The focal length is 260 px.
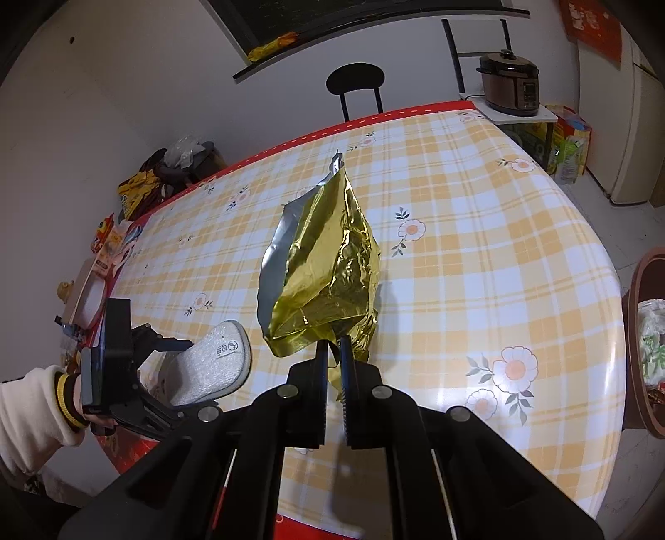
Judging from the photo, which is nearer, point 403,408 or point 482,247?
point 403,408

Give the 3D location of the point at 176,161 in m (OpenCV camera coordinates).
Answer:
(-0.799, -0.594, 1.051)

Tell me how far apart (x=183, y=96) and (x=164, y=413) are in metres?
1.505

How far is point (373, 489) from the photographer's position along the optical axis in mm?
152

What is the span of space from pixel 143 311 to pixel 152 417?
1.133 feet

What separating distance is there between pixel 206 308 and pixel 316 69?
118.8 cm

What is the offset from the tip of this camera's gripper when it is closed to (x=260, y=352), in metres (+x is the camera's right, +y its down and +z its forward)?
(-0.079, 0.048, 0.139)

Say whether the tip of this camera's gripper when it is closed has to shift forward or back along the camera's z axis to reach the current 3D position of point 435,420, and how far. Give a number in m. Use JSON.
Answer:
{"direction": "back", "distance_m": 0.061}

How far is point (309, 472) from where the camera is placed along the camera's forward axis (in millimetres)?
179

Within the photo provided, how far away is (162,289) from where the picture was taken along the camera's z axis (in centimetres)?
44.4

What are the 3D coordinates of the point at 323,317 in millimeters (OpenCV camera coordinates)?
(-3, 18, 112)

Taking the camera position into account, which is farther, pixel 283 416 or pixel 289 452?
pixel 289 452

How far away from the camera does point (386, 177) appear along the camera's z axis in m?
0.331

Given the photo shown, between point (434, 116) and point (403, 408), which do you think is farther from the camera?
point (434, 116)

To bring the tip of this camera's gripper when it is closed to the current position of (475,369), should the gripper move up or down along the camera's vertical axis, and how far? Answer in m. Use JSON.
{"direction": "down", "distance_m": 0.038}

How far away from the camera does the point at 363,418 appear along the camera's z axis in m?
0.071

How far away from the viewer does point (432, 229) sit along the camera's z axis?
0.257 meters

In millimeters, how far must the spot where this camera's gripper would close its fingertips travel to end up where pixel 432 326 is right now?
118

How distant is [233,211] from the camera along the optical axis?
460 millimetres

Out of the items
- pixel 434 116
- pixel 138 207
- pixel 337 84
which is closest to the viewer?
pixel 434 116

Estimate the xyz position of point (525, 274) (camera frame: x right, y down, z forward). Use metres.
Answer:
(0.173, -0.002, 0.179)

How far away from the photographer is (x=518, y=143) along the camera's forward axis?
934 millimetres

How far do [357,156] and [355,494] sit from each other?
0.443 m

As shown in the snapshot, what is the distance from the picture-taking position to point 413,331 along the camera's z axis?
0.214m

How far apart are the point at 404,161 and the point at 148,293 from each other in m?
0.573

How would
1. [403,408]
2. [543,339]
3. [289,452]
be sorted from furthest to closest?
[289,452] → [543,339] → [403,408]

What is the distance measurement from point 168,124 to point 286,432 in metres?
1.692
